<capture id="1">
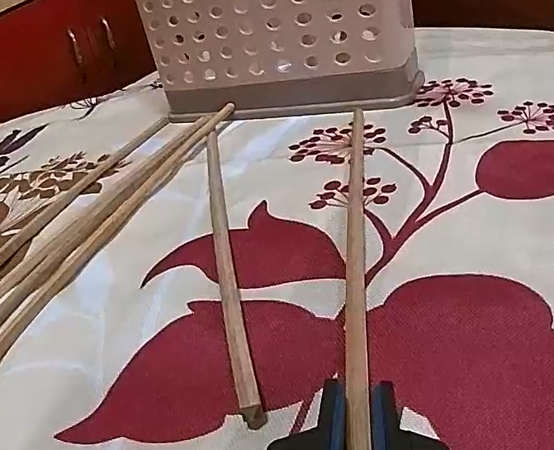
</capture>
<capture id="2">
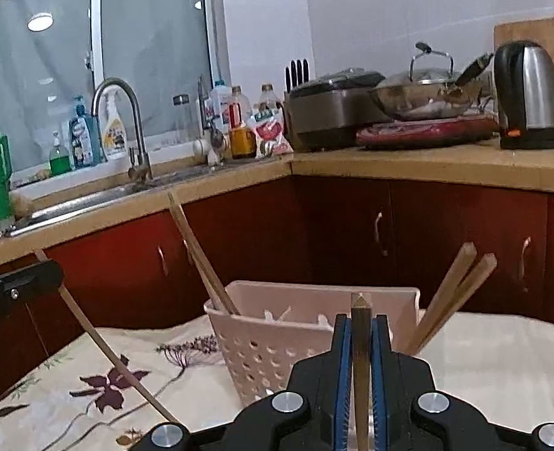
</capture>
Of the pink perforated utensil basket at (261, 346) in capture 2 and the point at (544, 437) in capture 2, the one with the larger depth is the pink perforated utensil basket at (261, 346) in capture 2.
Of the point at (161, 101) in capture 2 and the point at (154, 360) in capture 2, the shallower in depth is the point at (154, 360) in capture 2.
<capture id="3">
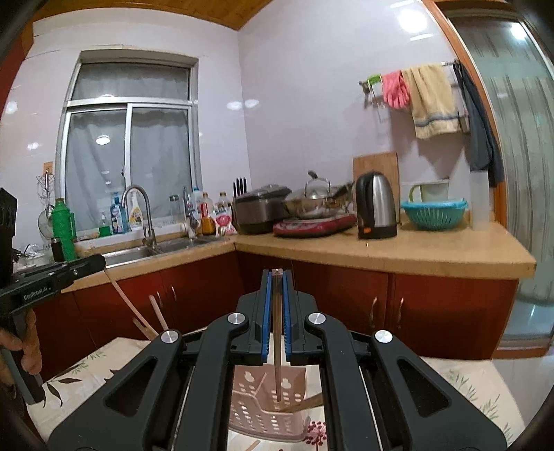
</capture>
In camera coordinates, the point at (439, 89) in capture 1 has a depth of 0.311 meters.
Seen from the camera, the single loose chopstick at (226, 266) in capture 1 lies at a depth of 0.189 meters.
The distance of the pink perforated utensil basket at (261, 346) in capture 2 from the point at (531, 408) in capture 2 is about 0.272 meters.
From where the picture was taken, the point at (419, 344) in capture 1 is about 0.141 meters away.
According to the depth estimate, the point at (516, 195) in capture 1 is 0.193 meters from the camera.
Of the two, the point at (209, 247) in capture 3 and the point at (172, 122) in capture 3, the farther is the point at (172, 122) in capture 3.
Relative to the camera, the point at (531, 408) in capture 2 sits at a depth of 0.289 meters.
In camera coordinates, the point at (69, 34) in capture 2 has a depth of 1.310 meters.
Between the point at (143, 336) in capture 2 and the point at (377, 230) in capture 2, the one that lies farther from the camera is the point at (377, 230) in capture 2.
